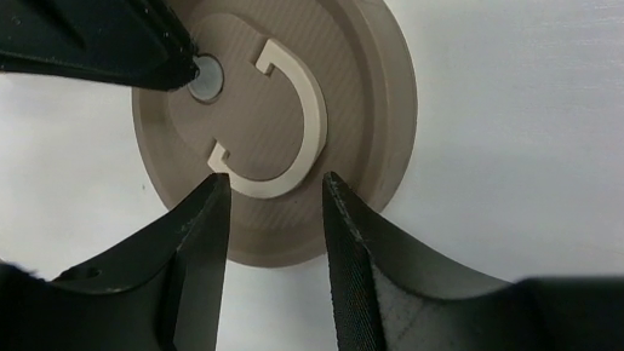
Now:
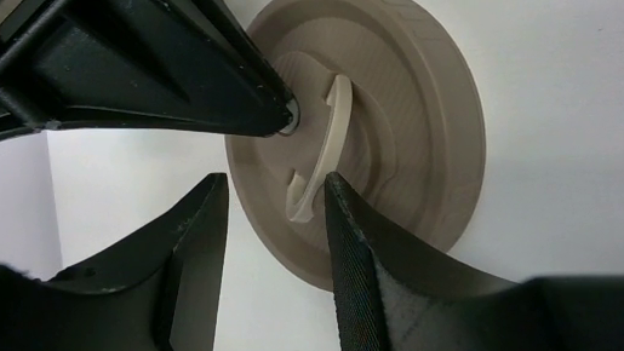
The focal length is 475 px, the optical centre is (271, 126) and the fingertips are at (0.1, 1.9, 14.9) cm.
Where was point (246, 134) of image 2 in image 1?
[148, 88]
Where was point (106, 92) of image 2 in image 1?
out of view
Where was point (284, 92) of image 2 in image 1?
[189, 44]
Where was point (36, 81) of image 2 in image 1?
out of view
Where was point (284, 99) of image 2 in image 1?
[190, 51]
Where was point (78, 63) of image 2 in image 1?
out of view
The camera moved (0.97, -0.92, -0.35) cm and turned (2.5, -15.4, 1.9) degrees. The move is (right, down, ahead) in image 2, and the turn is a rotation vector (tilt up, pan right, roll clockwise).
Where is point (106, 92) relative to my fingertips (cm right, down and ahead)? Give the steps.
Match in image 1: out of view, so can't triangulate
Depth by eye: about 15.7 cm
Right of the camera = (x - centre x) * depth / focal length = (106 - 271) * 15.7 / 475 = -5.5 cm
Down from the camera = (y - centre y) * depth / focal length = (92 - 126) * 15.7 / 475 = -1.1 cm
From the fingertips = (right, down, depth) - fingertips = (-5.5, -1.1, 15.7) - (0.1, 1.9, 14.9) = (-5.6, -3.0, 0.8) cm
Between the fingers? no
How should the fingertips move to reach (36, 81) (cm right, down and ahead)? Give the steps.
Match in image 1: out of view, so can't triangulate
Depth by eye: about 15.4 cm
Right of the camera = (x - centre x) * depth / focal length = (36 - 271) * 15.4 / 475 = -7.6 cm
Down from the camera = (y - centre y) * depth / focal length = (81 - 126) * 15.4 / 475 = -1.5 cm
From the fingertips = (right, down, depth) - fingertips = (-7.6, -1.5, 15.4) - (0.1, 1.9, 14.9) = (-7.7, -3.4, 0.5) cm
Between the fingers? no
